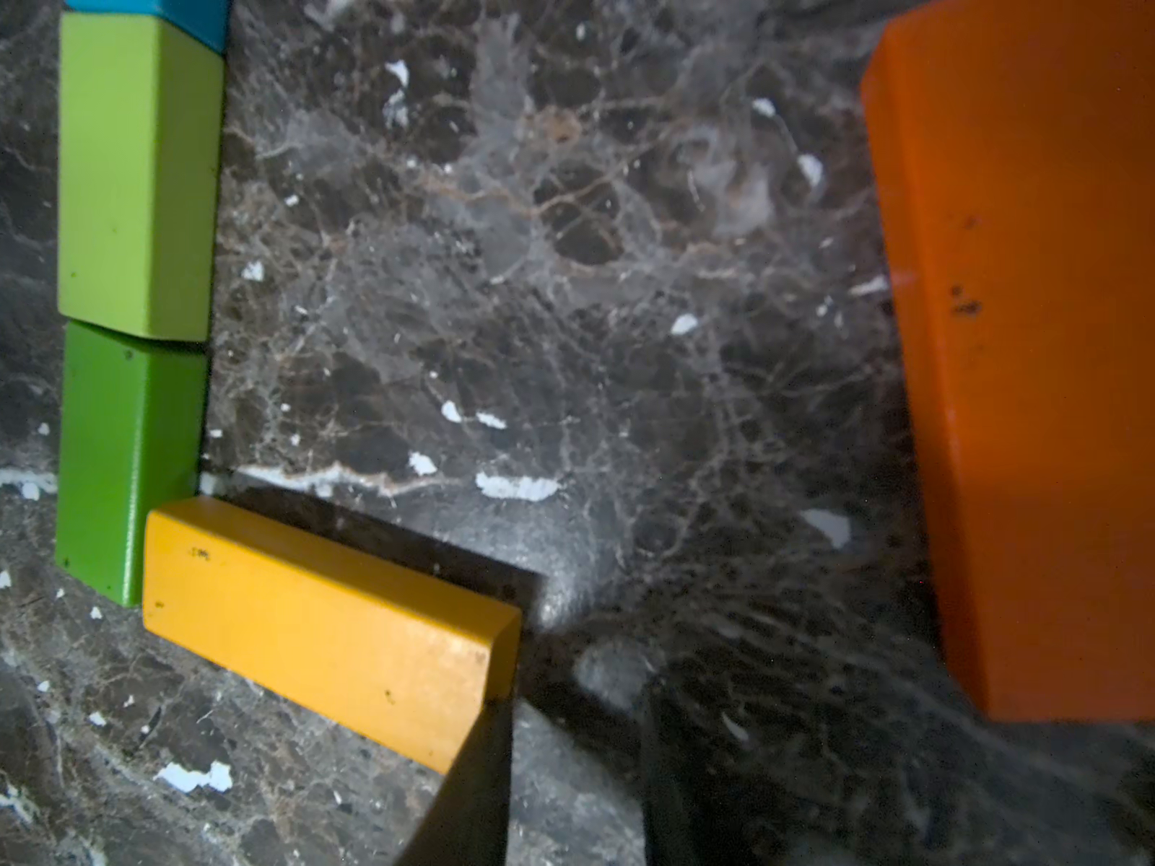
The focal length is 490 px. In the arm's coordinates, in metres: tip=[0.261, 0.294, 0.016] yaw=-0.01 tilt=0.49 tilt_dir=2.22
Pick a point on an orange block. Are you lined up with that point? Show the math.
Orange block: pixel (1036, 130)
Going straight down, the gripper lands at: (582, 704)
Error right in the image ≈ 0.062 m
Error up in the image ≈ 0.090 m
Image right, in the arm's axes = (cos(yaw), sin(yaw)) = (cos(-0.01), sin(-0.01)) = (1.000, -0.010)
Image up, in the arm's axes = (-sin(yaw), cos(yaw)) = (0.010, 1.000)
Move = error right × image right + error up × image up = 0.062 × (1.000, -0.010) + 0.090 × (0.010, 1.000) = (0.063, 0.089) m
Goal = tip + move = (0.261, 0.294) + (0.063, 0.089) = (0.324, 0.383) m
Distance to move = √(0.063² + 0.089²) = 0.109 m
Lined up (within 0.02 m)? 0.109 ≥ 0.02, so no
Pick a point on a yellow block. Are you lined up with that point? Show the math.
Yellow block: pixel (377, 644)
Going straight down, the gripper lands at: (582, 704)
Error right in the image ≈ -0.037 m
Error up in the image ≈ 0.014 m
Image right, in the arm's axes = (cos(yaw), sin(yaw)) = (cos(-0.01), sin(-0.01)) = (1.000, -0.010)
Image up, in the arm's axes = (-sin(yaw), cos(yaw)) = (0.010, 1.000)
Move = error right × image right + error up × image up = -0.037 × (1.000, -0.010) + 0.014 × (0.010, 1.000) = (-0.037, 0.014) m
Goal = tip + move = (0.261, 0.294) + (-0.037, 0.014) = (0.224, 0.308) m
Distance to move = √((-0.037)² + 0.014²) = 0.040 m
Lined up (within 0.02 m)? 0.040 ≥ 0.02, so no
